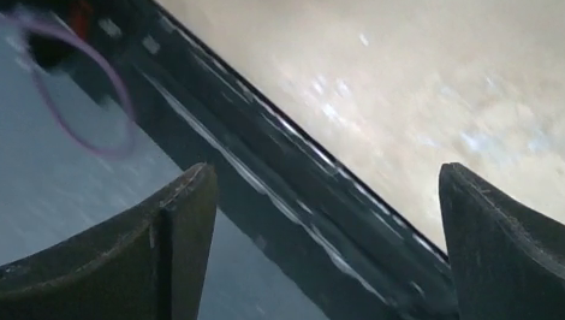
Compared with the point at <411, 17>, the point at <35, 161> is farther from the lens by 9 in.
For the point at <46, 150> versus the point at <477, 147>, the deeper object is the point at <46, 150>.
The point at <417, 259> is at a depth of 17 in.
